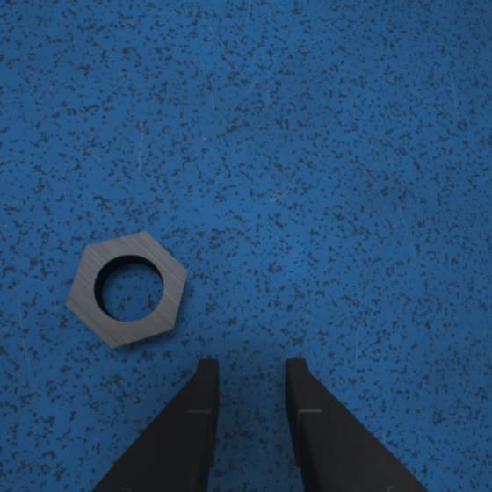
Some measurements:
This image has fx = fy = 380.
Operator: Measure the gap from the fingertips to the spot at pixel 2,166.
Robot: About 11.4 cm from the spot at pixel 2,166.
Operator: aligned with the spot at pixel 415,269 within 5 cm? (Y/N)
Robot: N.
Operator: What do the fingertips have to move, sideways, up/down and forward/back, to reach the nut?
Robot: Move the gripper 4.7 cm left, 3.9 cm up and 0.2 cm back.
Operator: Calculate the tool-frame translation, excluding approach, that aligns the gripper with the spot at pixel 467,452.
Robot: Approximately 8.4 cm right and 3.8 cm down.
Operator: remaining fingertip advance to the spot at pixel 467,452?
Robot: 1.2 cm or so.
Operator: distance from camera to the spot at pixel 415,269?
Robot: Approximately 15.8 cm.
